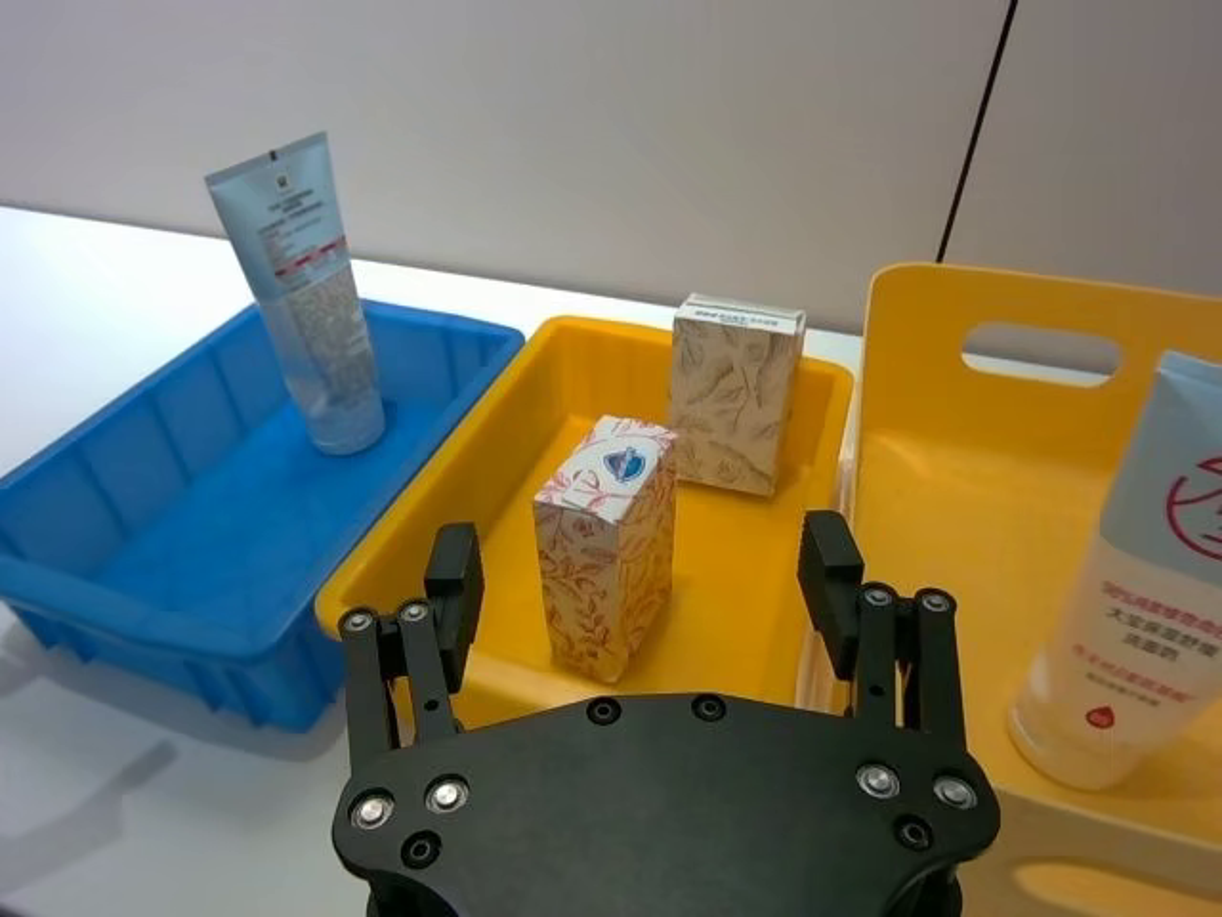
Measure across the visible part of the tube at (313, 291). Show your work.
True size ≈ 16.9 cm
Edge pixels: (264, 155), (369, 444)
Size in the image = √((369 − 264)² + (444 − 155)²) = 307 px
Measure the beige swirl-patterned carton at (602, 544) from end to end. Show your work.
True size ≈ 11.5 cm
Edge pixels: (597, 678), (607, 417)
Size in the image = √((607 − 597)² + (678 − 417)²) = 261 px
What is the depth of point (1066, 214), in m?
0.49
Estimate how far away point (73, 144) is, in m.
0.69
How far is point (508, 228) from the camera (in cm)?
61.6
